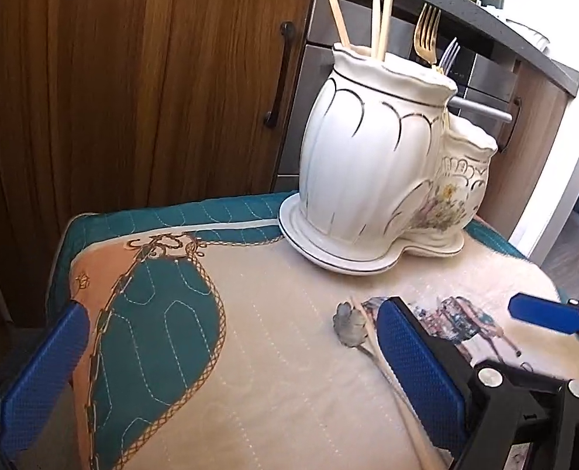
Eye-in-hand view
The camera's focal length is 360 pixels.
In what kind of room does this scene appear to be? A kitchen
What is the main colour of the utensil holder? The utensil holder is mainly white.
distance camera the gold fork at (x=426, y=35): about 291 millimeters
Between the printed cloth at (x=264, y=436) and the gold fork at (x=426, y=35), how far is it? about 346 millimeters
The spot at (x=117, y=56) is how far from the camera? about 354 millimeters
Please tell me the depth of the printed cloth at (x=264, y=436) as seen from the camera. about 153 millimeters
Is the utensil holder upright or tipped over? Upright
